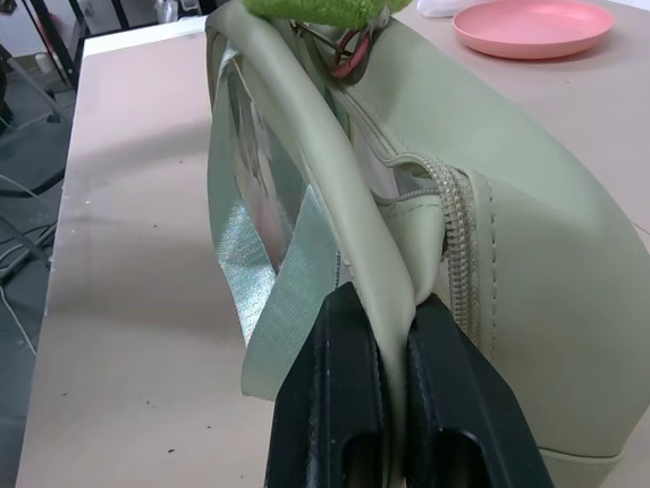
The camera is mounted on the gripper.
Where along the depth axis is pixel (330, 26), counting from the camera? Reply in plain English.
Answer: The estimated depth of pixel (330, 26) from the camera is 14.6 centimeters.
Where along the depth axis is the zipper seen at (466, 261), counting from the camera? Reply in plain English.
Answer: The estimated depth of the zipper seen at (466, 261) from the camera is 8.5 centimeters.
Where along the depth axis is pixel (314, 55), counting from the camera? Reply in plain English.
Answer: The estimated depth of pixel (314, 55) from the camera is 14.5 centimeters.
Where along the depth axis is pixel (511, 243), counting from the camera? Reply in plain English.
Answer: The estimated depth of pixel (511, 243) from the camera is 8.5 centimeters.
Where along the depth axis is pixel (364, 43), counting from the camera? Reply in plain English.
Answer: The estimated depth of pixel (364, 43) from the camera is 14.1 centimeters.
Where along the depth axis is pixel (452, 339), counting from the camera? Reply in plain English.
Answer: The estimated depth of pixel (452, 339) from the camera is 6.9 centimeters.
